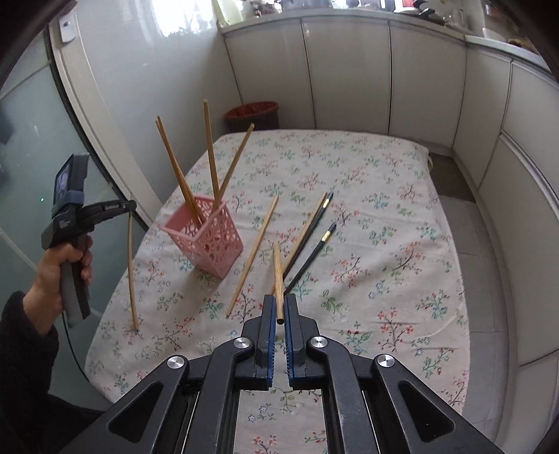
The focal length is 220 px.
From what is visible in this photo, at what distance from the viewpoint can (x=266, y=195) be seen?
0.418 meters

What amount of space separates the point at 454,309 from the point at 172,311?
0.420 metres

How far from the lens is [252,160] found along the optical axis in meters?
0.504

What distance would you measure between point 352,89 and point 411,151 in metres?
0.631

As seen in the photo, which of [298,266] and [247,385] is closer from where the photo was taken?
[247,385]

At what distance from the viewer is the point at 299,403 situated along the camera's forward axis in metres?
0.197

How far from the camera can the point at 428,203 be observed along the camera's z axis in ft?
1.104

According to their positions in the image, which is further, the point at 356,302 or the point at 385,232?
the point at 385,232

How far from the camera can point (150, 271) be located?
1.155 ft

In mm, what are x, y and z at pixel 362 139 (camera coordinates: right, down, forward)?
(214, -277, 487)

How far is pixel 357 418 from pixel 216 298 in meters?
0.285

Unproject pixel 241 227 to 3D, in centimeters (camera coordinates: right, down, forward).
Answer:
(-6.8, -3.1, 37.6)

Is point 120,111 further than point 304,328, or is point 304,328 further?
point 120,111

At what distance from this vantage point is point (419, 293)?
24.7cm

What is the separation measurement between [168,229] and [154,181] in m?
0.475

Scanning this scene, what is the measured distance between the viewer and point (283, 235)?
351mm

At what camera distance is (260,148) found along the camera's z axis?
531mm

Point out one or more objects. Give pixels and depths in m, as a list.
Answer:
- pink holder [204,235]: 0.257 m
